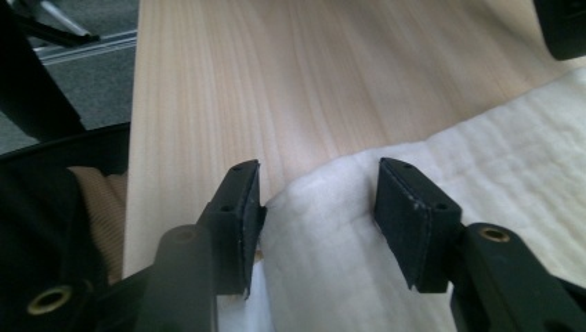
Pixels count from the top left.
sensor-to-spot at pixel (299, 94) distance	14 cm
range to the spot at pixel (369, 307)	10 cm
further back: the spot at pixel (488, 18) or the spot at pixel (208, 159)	the spot at pixel (488, 18)
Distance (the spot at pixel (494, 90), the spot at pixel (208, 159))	13 cm
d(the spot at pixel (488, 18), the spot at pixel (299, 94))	11 cm
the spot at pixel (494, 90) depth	14 cm
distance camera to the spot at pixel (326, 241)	11 cm
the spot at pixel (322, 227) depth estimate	11 cm
